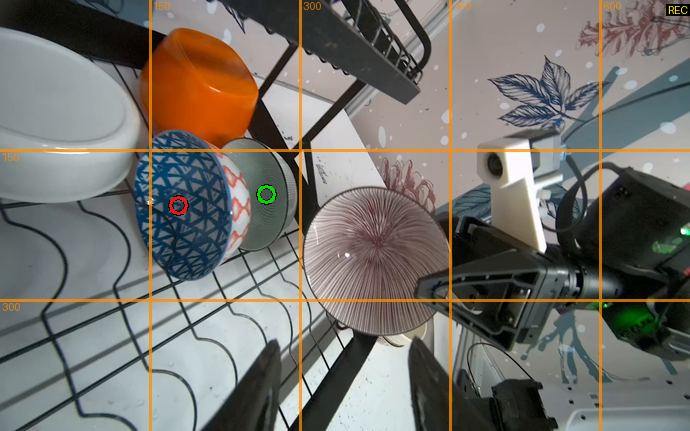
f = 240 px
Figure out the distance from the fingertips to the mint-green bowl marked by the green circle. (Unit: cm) 19.4 cm.
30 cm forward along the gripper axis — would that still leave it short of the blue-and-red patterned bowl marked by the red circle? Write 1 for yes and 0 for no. 0
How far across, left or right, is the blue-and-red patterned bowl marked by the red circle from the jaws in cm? 16.3 cm left.
